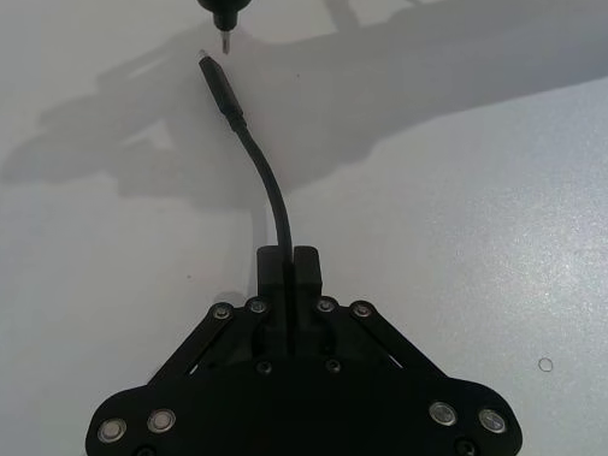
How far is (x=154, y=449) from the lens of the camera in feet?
0.313

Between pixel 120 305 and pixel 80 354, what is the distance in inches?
1.04

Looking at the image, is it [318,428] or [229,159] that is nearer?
[318,428]

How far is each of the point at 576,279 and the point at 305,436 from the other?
17.2cm

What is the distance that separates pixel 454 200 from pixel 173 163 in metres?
0.138

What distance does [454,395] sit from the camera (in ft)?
0.367

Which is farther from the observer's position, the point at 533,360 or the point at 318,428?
the point at 533,360

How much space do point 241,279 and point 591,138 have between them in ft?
0.631

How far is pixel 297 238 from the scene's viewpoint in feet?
0.714

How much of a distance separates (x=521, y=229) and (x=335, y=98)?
112 mm

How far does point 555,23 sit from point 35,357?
0.327 meters

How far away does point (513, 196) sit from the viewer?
235 millimetres

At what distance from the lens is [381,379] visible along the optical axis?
11.5cm

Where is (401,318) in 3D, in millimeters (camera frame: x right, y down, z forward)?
(41, 39, 206)

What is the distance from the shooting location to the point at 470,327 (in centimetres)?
20.7

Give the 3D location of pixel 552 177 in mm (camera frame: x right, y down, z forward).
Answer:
(122, -25, 241)

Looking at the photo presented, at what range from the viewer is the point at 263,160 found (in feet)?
0.742

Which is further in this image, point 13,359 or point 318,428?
point 13,359

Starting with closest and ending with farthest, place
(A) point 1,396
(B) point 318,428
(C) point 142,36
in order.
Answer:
(B) point 318,428 → (A) point 1,396 → (C) point 142,36

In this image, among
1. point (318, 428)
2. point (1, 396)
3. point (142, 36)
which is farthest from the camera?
point (142, 36)

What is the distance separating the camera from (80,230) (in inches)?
8.71

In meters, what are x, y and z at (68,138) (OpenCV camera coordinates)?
(-0.122, -0.046, 0.237)

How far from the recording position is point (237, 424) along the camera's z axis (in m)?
0.101
